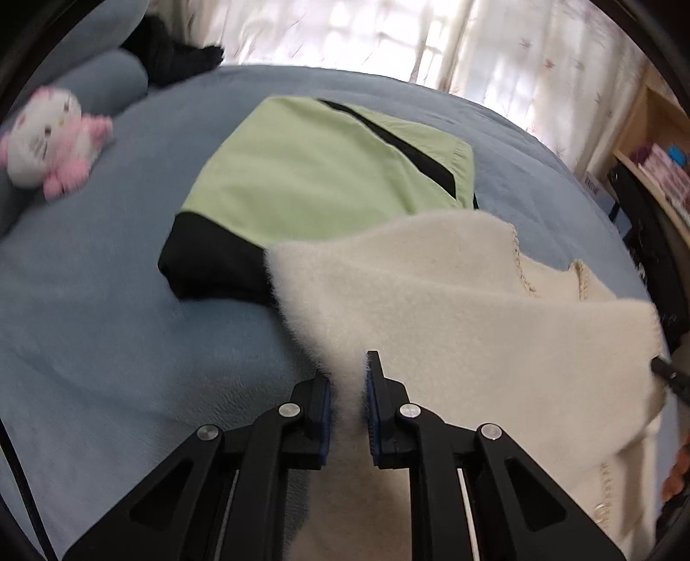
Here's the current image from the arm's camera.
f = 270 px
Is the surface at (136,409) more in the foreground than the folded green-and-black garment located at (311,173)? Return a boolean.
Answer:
True
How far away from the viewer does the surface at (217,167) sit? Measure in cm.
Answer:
19.9 centimeters
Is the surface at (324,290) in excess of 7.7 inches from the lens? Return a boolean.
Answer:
False
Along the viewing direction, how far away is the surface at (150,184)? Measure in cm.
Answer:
22.9 centimeters
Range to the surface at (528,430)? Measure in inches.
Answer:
4.9 inches
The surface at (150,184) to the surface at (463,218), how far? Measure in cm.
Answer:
32.9 centimeters
